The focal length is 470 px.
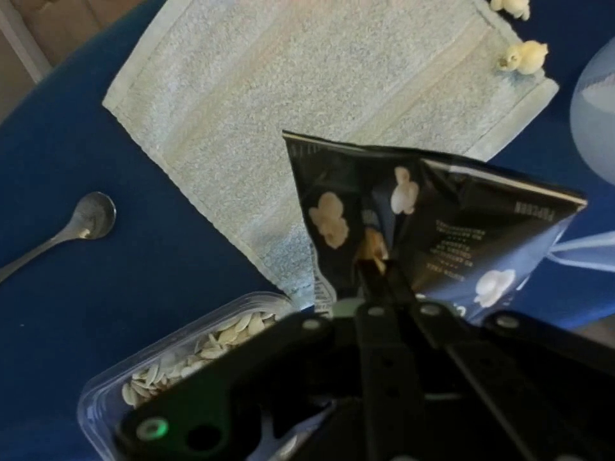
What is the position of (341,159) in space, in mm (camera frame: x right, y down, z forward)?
(12, -25, 166)

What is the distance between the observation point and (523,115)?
1.022 feet

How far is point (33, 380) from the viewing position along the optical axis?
41.3 cm

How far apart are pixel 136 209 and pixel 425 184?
0.266 m

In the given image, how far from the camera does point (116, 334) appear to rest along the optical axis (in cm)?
39.1

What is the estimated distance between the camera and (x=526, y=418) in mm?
81

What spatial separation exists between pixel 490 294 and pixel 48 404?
0.408 m

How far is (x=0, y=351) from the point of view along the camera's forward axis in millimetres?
411

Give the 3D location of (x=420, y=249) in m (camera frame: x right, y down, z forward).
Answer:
(0.039, 0.007, 0.165)

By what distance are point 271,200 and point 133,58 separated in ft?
0.461

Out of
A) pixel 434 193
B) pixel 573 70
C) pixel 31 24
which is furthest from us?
pixel 31 24

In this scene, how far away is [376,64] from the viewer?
31.5 centimetres

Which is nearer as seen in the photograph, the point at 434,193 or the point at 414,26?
the point at 434,193

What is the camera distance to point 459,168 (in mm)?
155

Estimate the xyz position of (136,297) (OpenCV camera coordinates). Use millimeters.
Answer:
(-140, 55, 380)

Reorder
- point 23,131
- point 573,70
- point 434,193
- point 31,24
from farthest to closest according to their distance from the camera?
point 31,24
point 23,131
point 573,70
point 434,193

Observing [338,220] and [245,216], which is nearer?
[338,220]

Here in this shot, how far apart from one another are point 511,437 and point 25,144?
393mm

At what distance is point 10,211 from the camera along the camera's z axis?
37.6cm

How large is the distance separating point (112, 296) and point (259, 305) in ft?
0.456

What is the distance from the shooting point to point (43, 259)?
0.383 m

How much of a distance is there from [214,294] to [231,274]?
2.3 cm

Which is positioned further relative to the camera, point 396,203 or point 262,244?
point 262,244
